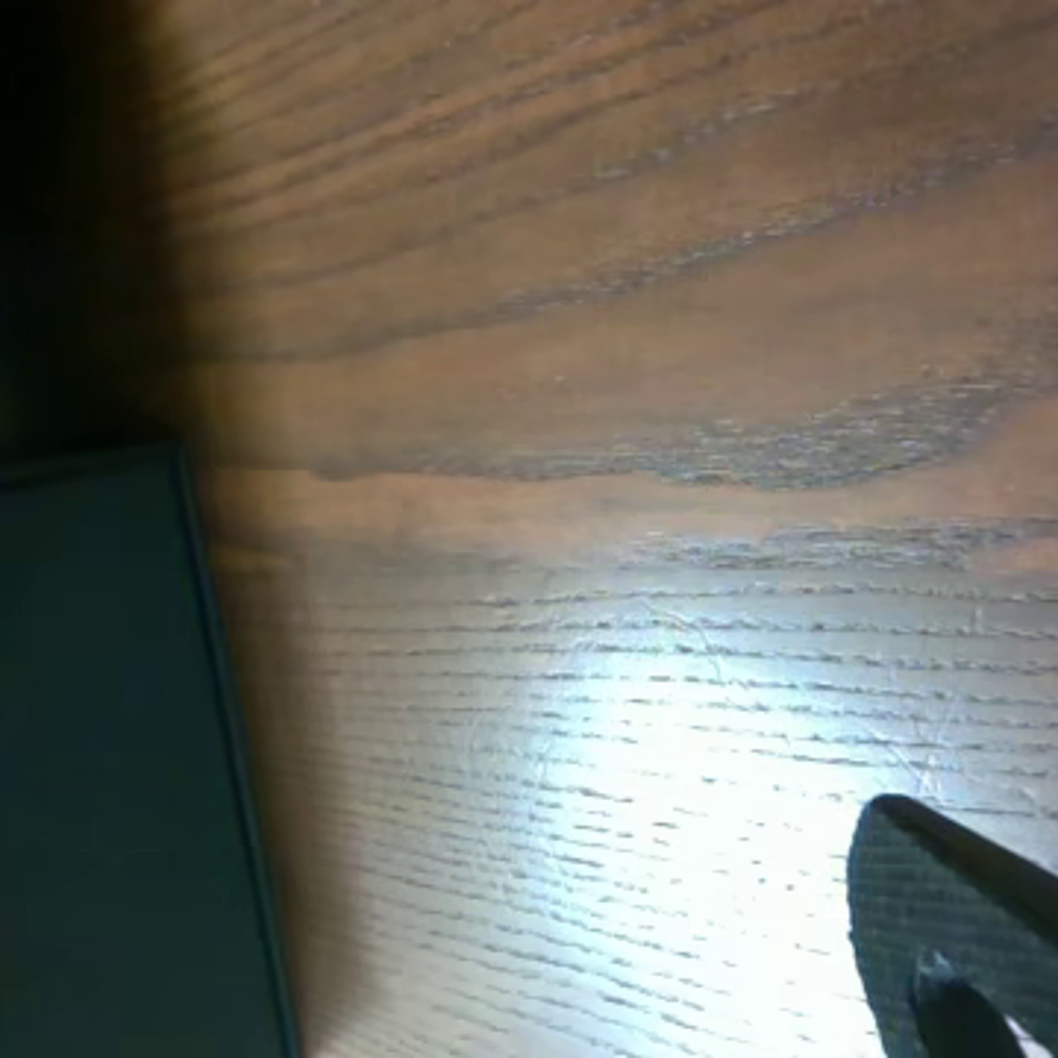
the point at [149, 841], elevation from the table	0.033 m
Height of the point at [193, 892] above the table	0.025 m
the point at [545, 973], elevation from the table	0.000 m
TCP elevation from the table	0.089 m
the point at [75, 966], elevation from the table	0.057 m
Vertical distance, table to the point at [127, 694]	0.031 m
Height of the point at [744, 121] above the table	0.000 m
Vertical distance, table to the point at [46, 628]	0.047 m
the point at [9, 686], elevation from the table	0.057 m
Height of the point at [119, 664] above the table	0.031 m
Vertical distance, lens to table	0.154 m
